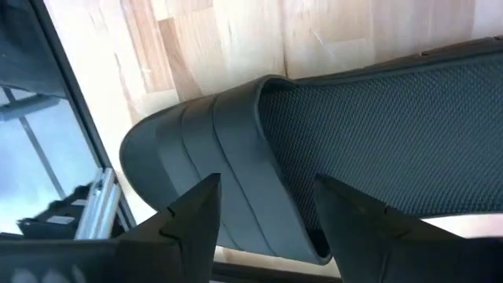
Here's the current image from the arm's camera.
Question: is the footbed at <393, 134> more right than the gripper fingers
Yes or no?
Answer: yes

